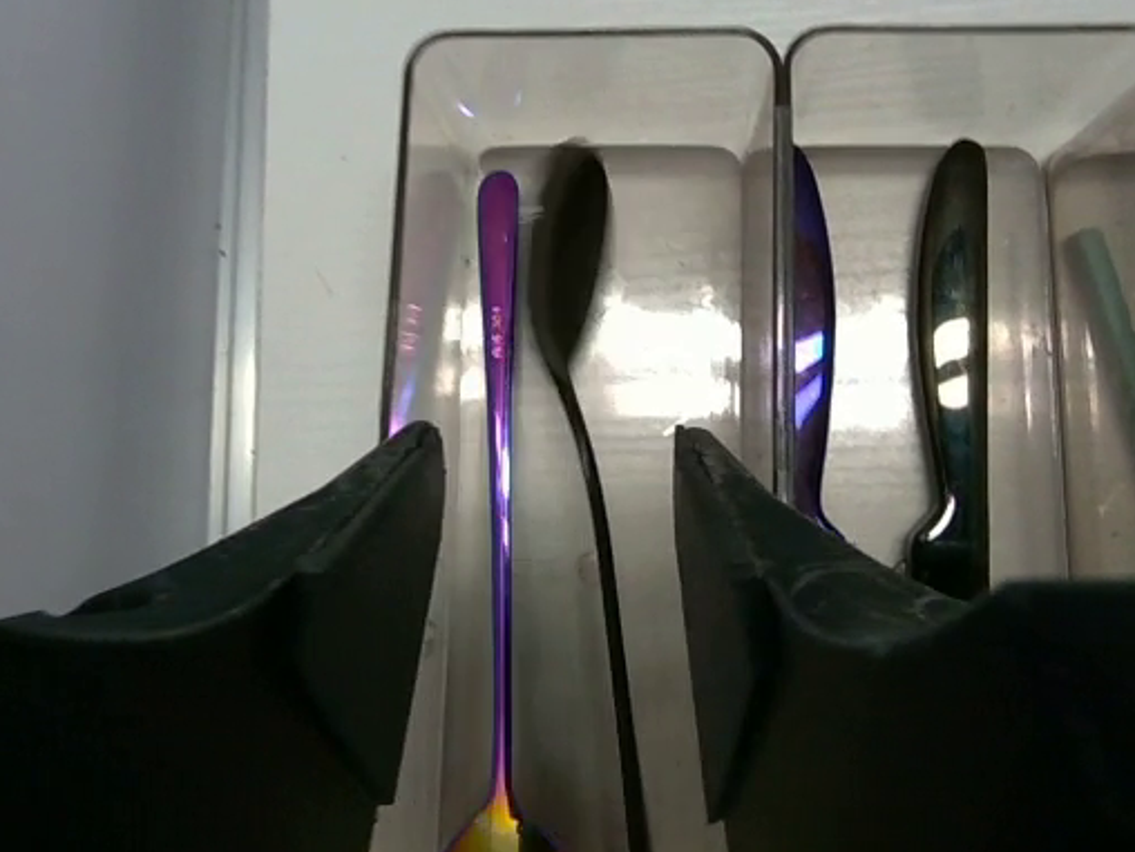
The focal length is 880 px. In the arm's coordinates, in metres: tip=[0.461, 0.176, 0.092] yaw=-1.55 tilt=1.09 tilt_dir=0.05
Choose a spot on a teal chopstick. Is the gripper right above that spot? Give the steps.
Teal chopstick: at (1111, 327)
Spot straight below the gripper: (585, 476)
Offset right in the picture ≈ 0.136 m
Offset up in the picture ≈ 0.037 m
Picture right, in the arm's axes = (cos(yaw), sin(yaw)) = (cos(-1.55), sin(-1.55)) = (0.021, -1.000)
Picture up, in the arm's axes = (-sin(yaw), cos(yaw)) = (1.000, 0.021)
Move = offset right · picture right + offset up · picture up = 0.136 · (0.021, -1.000) + 0.037 · (1.000, 0.021) = (0.040, -0.135) m
New position = tip + move = (0.461, 0.176) + (0.040, -0.135) = (0.501, 0.041) m
Length of the move = √(0.040² + (-0.135)²) = 0.141 m
Lined up (within 0.02 m)? 0.141 ≥ 0.02, so no
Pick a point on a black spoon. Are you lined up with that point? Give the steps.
Black spoon: at (570, 229)
Spot straight below the gripper: (585, 476)
Offset right in the picture ≈ -0.004 m
Offset up in the picture ≈ 0.064 m
Picture right, in the arm's axes = (cos(yaw), sin(yaw)) = (cos(-1.55), sin(-1.55)) = (0.021, -1.000)
Picture up, in the arm's axes = (-sin(yaw), cos(yaw)) = (1.000, 0.021)
Move = offset right · picture right + offset up · picture up = -0.004 · (0.021, -1.000) + 0.064 · (1.000, 0.021) = (0.064, 0.005) m
New position = tip + move = (0.461, 0.176) + (0.064, 0.005) = (0.525, 0.181) m
Length of the move = √(0.064² + 0.005²) = 0.064 m
Lined up (within 0.02 m)? 0.064 ≥ 0.02, so no
